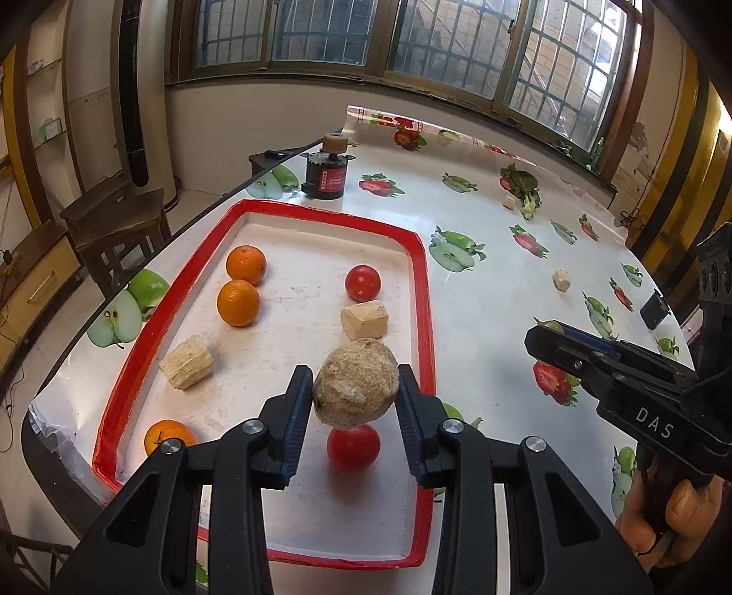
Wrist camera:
(1) distance from camera to point (271, 523)?
Solution: 5 inches.
(2) Point (496, 265) and point (467, 89): which one is nearer to the camera?
Solution: Point (496, 265).
(3) Q: distance between point (452, 110) and point (422, 215)?
Solution: 42 inches.
(4) how far away is point (558, 231) from the camera in this shot
Solution: 19 inches.
(5) What's the camera's distance to point (422, 215)?
Solution: 15 inches.
(6) closer to camera: point (487, 352) or point (452, 110)?
Solution: Point (487, 352).
